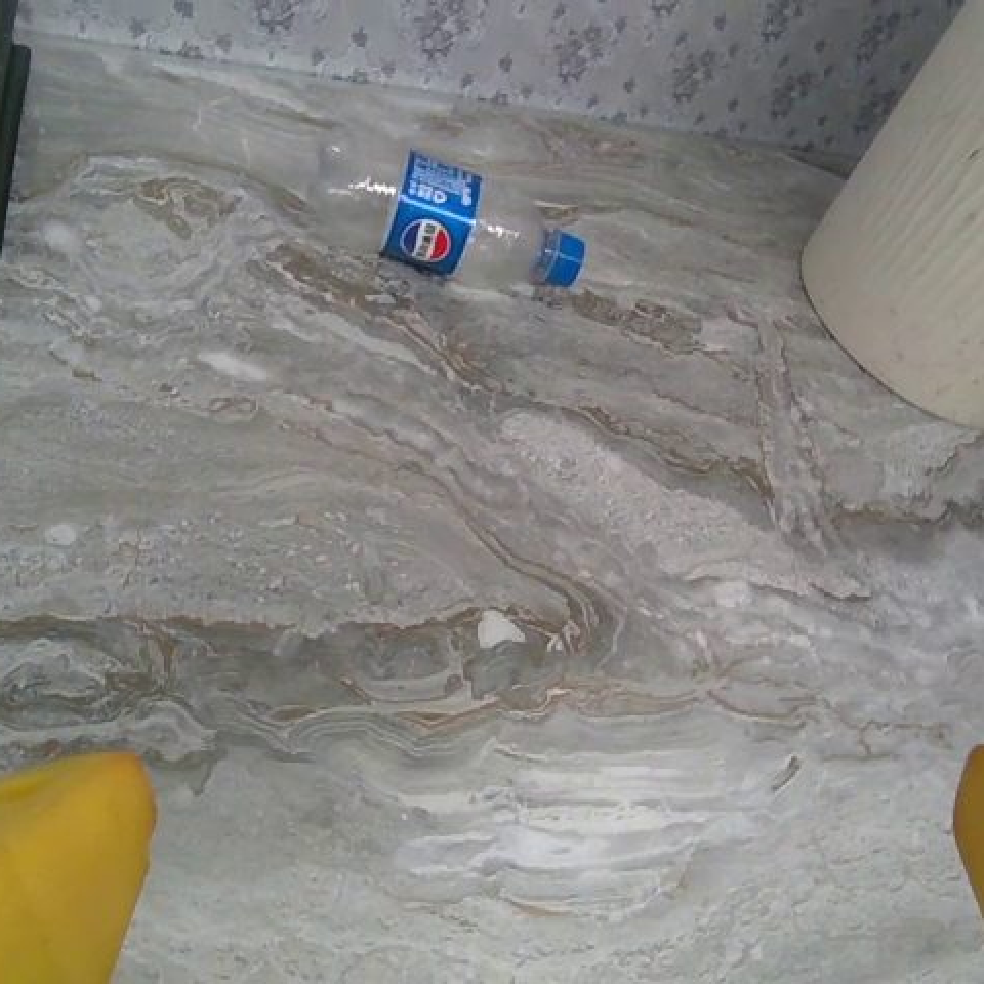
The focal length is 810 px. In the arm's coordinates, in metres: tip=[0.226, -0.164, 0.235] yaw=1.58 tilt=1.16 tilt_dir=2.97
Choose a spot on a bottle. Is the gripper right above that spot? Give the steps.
Bottle: pixel (390, 199)
Going straight down, the gripper lands: below the picture
Error right in the picture ≈ -0.027 m
Error up in the picture ≈ 0.358 m
Picture right, in the arm's axes = (cos(yaw), sin(yaw)) = (cos(1.58), sin(1.58)) = (-0.009, 1.000)
Picture up, in the arm's axes = (-sin(yaw), cos(yaw)) = (-1.000, -0.009)
Move = error right × picture right + error up × picture up = -0.027 × (-0.009, 1.000) + 0.358 × (-1.000, -0.009) = (-0.358, -0.030) m
Goal = tip + move = (0.226, -0.164) + (-0.358, -0.030) = (-0.132, -0.194) m
Distance to move = √((-0.358)² + (-0.030)²) = 0.359 m
Lined up (within 0.02 m)? 0.359 ≥ 0.02, so no
